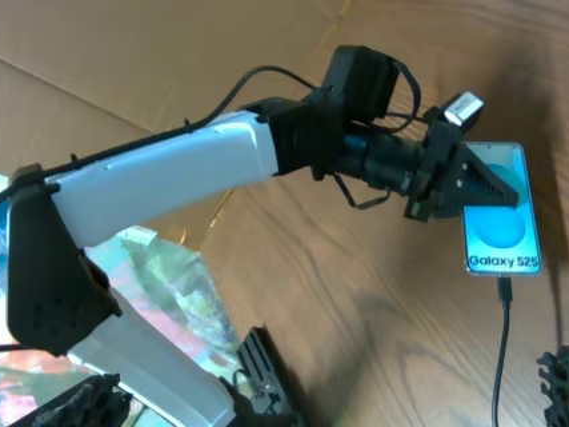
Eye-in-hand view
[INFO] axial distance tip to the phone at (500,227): 31 centimeters
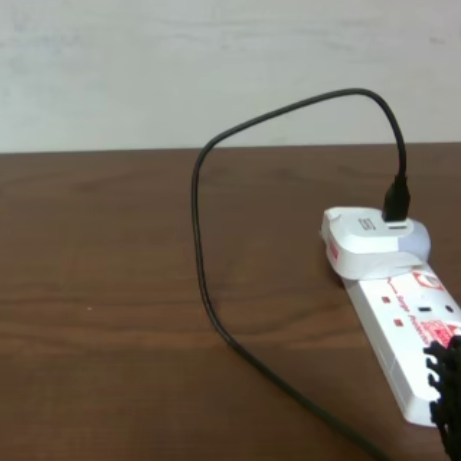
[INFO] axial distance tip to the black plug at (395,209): 24 centimeters
